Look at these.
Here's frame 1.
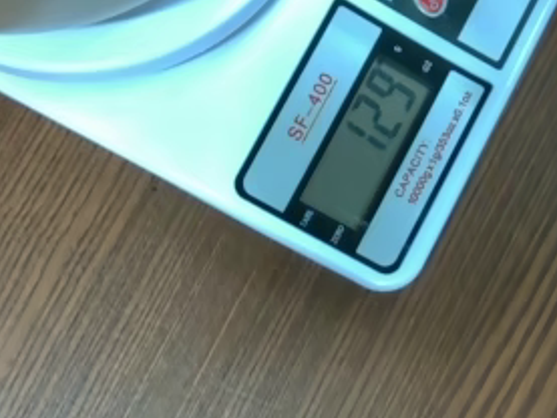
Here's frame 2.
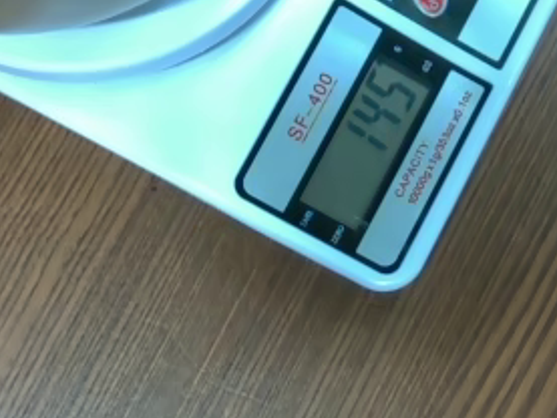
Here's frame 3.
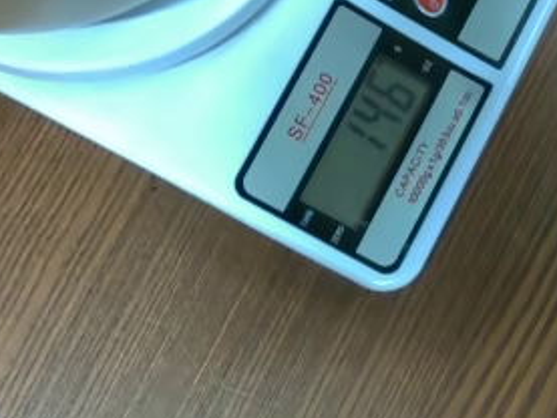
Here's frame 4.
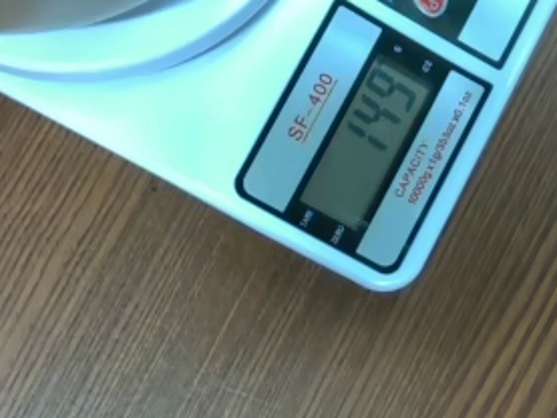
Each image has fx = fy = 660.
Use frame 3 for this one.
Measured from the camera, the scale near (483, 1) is 20cm away.
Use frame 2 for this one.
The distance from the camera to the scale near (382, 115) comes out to 20cm.
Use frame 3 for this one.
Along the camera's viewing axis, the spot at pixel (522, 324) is 21cm out.
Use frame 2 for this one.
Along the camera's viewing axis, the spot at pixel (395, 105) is 20cm out.
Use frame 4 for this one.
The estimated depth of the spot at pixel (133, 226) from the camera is 22cm.
